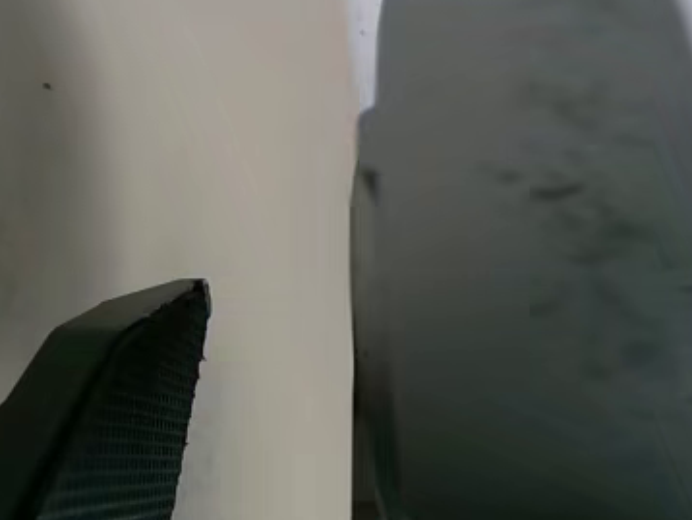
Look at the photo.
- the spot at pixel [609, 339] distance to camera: 2.6 in
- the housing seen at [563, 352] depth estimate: 2.6 in
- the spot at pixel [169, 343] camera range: 3.6 in
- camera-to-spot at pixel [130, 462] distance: 3.1 in
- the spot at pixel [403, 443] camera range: 2.7 in
